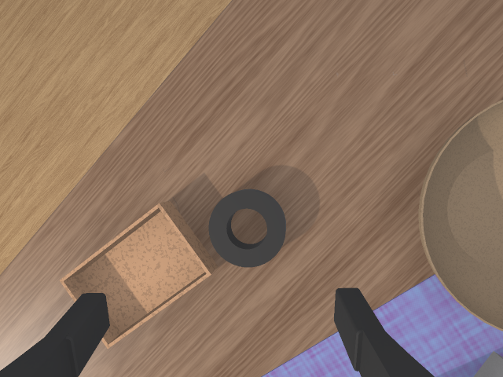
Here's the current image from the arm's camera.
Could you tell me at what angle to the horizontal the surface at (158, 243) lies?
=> 0 deg
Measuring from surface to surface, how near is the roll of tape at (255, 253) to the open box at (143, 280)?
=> 13 millimetres
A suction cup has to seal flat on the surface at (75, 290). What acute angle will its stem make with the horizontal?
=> 1 deg
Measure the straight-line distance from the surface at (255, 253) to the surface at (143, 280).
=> 106 millimetres
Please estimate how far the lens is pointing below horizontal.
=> 82 deg
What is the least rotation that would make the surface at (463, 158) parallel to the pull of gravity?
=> 56 deg
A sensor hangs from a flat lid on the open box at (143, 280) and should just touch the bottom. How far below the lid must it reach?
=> 21 millimetres
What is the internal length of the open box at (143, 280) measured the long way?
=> 104 millimetres
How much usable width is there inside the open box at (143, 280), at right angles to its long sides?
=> 64 millimetres
